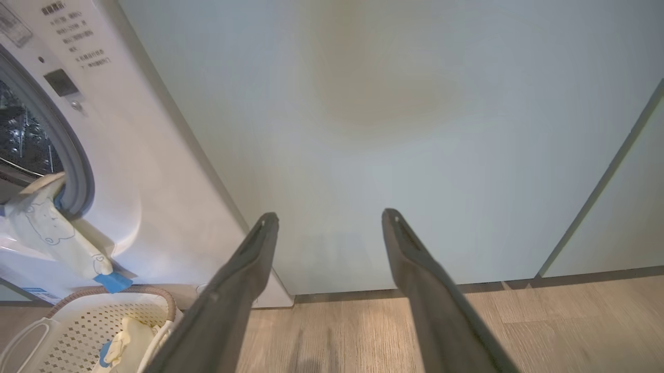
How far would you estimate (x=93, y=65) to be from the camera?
191mm

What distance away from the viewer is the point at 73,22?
0.557 feet

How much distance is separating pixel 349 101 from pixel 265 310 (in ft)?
1.618

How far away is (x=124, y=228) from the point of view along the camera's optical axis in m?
0.358

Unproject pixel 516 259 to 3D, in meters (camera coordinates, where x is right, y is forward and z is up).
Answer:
(0.287, 0.379, -0.110)

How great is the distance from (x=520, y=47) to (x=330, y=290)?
418mm

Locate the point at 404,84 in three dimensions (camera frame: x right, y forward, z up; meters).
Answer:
(0.060, 0.201, 0.084)

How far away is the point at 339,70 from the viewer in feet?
0.638

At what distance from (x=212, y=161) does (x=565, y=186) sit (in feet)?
1.280

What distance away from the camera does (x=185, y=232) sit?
0.339 m

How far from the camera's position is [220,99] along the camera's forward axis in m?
0.211

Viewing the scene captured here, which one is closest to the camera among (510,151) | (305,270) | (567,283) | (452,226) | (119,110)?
(119,110)

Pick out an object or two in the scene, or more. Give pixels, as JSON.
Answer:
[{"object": "bear-printed garment", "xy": [46, 233]}]

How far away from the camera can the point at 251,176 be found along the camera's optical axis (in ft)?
0.884

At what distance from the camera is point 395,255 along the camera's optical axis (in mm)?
89

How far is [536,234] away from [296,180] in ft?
1.095

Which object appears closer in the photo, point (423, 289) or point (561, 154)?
point (423, 289)

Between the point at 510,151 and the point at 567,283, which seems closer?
the point at 510,151
